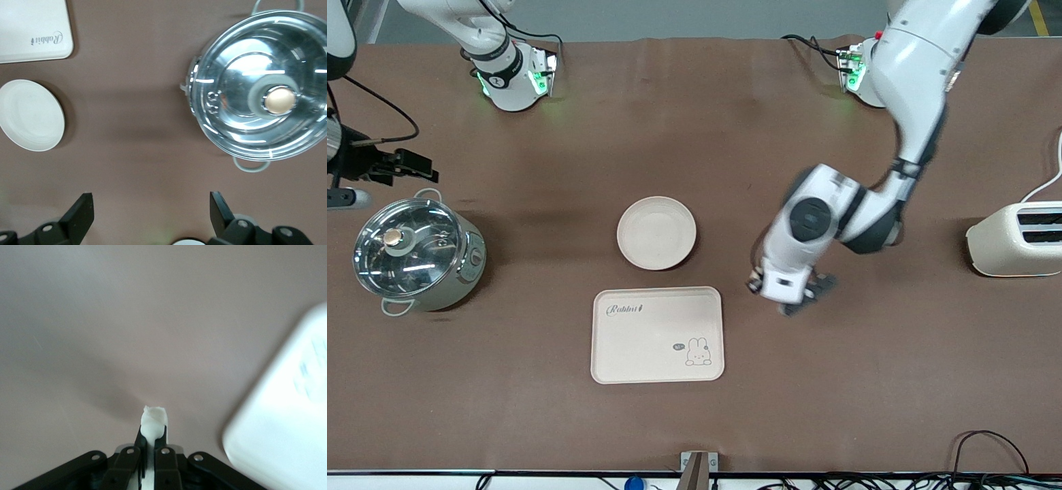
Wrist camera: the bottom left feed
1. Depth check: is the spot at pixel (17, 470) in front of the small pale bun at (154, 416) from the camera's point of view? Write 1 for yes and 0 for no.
0
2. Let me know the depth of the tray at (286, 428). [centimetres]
24.5 cm.
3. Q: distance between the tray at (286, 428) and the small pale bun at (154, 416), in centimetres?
19.4 cm.
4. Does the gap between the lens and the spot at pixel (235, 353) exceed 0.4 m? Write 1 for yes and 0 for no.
0
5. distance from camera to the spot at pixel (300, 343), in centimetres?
22.6 cm.
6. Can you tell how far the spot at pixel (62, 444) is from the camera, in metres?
0.245 m.
